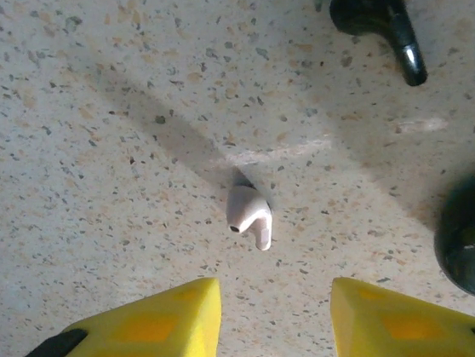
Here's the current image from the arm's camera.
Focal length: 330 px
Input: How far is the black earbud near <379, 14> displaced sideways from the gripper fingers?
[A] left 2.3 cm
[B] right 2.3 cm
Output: [B] right 2.3 cm
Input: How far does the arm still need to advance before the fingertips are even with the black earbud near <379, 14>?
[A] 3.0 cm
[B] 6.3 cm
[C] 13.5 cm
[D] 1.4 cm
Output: [D] 1.4 cm
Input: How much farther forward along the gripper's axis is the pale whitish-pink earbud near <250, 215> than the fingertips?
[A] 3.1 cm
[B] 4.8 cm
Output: [A] 3.1 cm
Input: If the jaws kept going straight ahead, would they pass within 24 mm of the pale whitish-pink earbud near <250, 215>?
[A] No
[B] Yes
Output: [B] Yes
